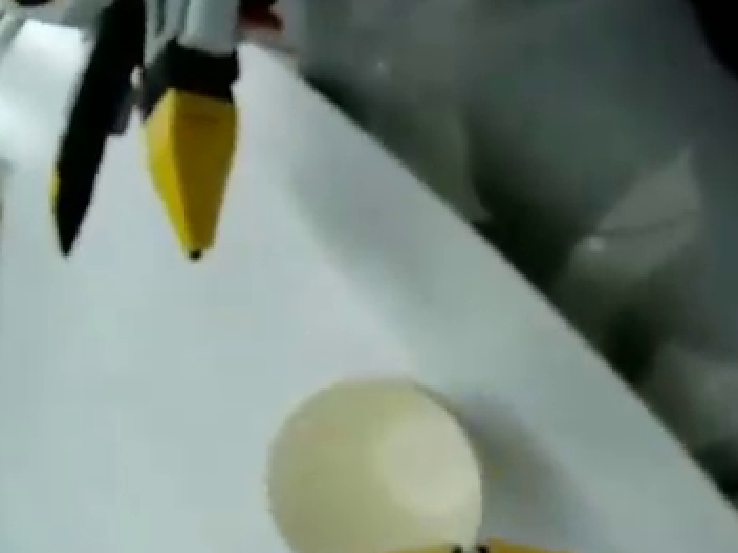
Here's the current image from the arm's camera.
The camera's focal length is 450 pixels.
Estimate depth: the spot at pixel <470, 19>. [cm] 20.5 cm.
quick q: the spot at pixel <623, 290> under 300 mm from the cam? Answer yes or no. Yes.
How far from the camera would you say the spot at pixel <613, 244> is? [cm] 20.0 cm.
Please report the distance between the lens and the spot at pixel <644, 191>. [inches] 6.9 in.
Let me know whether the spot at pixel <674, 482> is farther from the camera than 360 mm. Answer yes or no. No.
